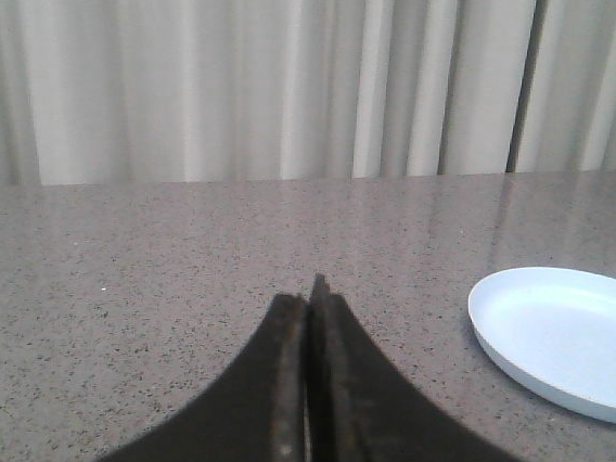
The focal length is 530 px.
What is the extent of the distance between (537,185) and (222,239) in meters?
0.474

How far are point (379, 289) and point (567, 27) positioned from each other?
54.0 centimetres

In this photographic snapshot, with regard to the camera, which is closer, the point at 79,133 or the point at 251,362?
the point at 251,362

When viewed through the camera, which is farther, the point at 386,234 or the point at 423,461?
the point at 386,234

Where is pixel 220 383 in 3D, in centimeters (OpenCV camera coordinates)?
(-1.3, 2.3, 8.1)

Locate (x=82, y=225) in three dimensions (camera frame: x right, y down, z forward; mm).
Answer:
(-248, -7, 592)

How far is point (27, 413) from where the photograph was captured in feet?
1.095

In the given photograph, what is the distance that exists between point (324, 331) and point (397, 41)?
69.8cm

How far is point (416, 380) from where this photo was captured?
37.3cm

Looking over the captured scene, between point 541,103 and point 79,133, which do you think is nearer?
point 79,133

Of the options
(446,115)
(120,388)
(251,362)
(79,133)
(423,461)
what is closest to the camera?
(423,461)

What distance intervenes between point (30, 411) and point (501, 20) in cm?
72.0

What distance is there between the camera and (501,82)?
76.9 cm

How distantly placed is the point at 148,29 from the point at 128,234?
27.6 centimetres

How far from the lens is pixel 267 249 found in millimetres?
551

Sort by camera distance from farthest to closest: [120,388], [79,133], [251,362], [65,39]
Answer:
[79,133] > [65,39] > [120,388] > [251,362]

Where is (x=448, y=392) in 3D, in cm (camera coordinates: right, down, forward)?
(9.4, 10.8, 36.3)

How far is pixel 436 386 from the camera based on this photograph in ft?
1.208

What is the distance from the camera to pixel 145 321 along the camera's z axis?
1.401 ft

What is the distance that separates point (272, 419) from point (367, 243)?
507 mm

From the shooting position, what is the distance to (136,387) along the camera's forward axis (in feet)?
1.175

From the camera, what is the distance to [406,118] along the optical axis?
78.0 cm

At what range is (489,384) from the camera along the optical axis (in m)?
0.372
